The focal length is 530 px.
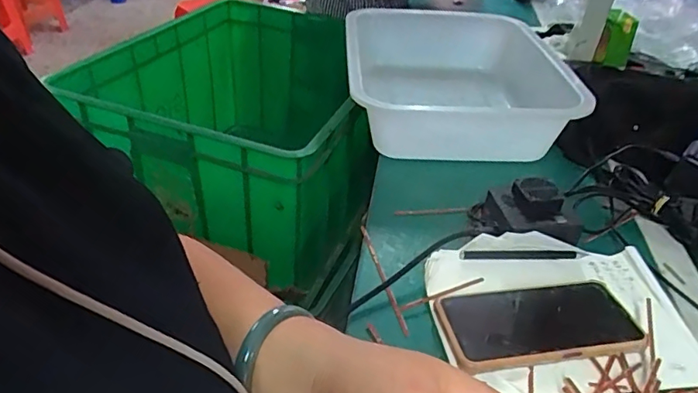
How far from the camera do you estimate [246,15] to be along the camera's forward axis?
137.2 cm

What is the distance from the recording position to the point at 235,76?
1466mm

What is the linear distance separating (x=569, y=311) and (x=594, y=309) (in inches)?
1.10

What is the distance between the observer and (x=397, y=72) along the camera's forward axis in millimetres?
925

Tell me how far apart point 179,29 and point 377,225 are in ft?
2.82

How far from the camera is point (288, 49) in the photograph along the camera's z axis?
1383 mm

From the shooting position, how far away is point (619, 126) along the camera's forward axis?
2.436 feet

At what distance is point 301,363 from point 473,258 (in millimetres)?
299

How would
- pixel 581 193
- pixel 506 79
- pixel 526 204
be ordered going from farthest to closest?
pixel 506 79
pixel 581 193
pixel 526 204

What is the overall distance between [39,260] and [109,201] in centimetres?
4.6

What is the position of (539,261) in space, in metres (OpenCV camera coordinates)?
(0.189, 0.065, 0.524)

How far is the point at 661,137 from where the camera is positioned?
716mm

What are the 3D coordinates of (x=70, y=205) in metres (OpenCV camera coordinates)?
(-0.110, 0.004, 0.208)

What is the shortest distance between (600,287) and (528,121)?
195 mm

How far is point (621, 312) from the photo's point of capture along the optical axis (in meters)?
0.46

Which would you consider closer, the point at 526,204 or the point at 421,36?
the point at 526,204

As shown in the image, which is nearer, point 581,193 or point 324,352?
point 324,352

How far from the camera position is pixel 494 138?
60.7 cm

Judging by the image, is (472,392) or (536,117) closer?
(472,392)

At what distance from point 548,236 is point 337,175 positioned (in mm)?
531

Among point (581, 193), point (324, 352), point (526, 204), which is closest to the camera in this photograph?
point (324, 352)

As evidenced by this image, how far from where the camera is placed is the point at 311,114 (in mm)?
1430

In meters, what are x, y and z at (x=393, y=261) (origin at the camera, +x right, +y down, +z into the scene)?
(0.044, 0.065, 0.530)
